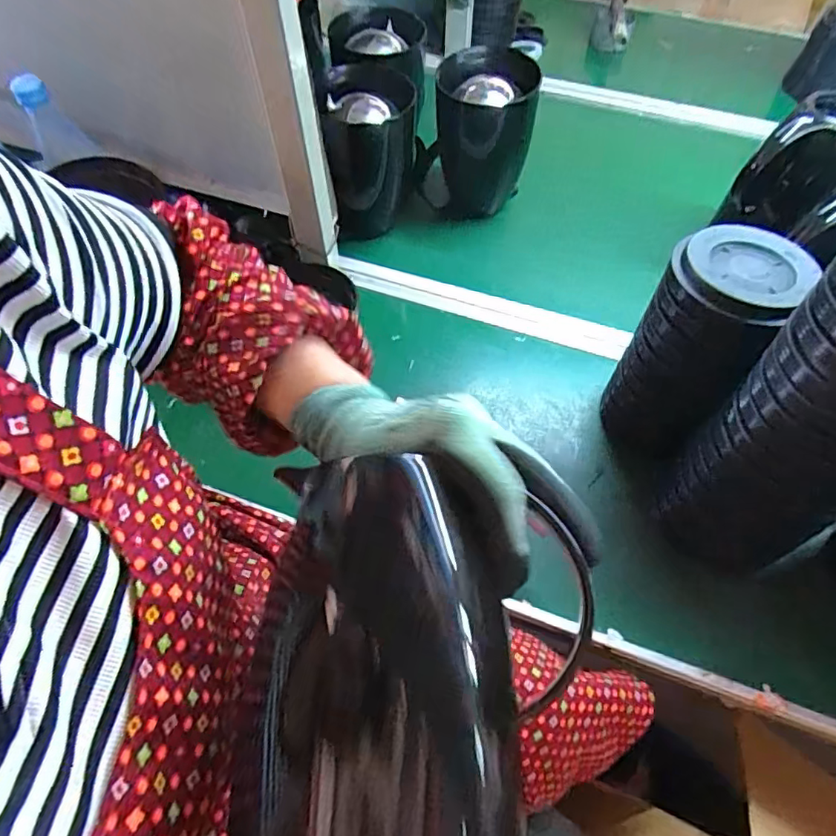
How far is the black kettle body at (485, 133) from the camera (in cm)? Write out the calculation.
Opposite edges: (498, 47), (455, 218)
Real size ≈ 24.0 cm
Size in the image = √((498 − 455)² + (218 − 47)²) = 176 px
Focal length ≈ 550 px
Depth = focal length × real size ÷ size in the image = 550 × 24.0 ÷ 176 = 75.0 cm
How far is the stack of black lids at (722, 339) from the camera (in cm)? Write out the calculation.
Opposite edges: (771, 232), (612, 440)
Real size ≈ 26.0 cm
Size in the image = √((771 − 612)² + (440 − 232)²) = 262 px
Depth = focal length × real size ÷ size in the image = 550 × 26.0 ÷ 262 = 54.6 cm
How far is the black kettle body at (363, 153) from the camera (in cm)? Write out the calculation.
Opposite edges: (368, 63), (368, 240)
Real size ≈ 23.3 cm
Size in the image = 240 − 63 = 177 px
Depth = focal length × real size ÷ size in the image = 550 × 23.3 ÷ 177 = 72.4 cm
